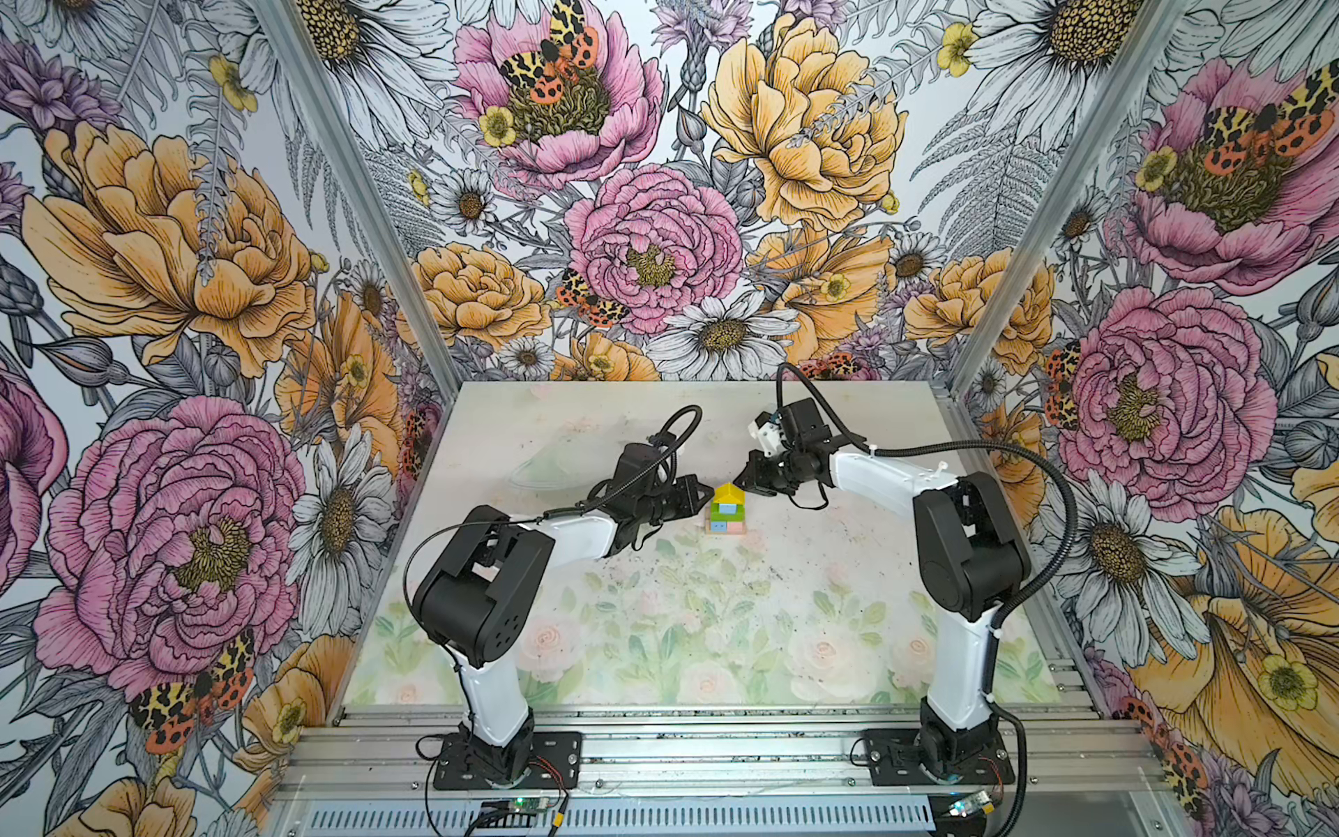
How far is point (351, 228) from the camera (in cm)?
89.0
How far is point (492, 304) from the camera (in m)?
1.096
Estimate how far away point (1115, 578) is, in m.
0.836
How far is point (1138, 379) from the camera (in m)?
0.791
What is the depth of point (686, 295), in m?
1.086
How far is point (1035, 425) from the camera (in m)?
1.021
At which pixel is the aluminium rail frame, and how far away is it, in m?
(628, 751), 0.776 m
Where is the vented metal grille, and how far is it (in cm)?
(913, 817), 71.8 cm
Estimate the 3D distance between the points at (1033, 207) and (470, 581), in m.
1.099
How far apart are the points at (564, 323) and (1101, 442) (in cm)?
100.7
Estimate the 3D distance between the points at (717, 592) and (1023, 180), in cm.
89.0
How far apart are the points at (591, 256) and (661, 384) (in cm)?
35.6
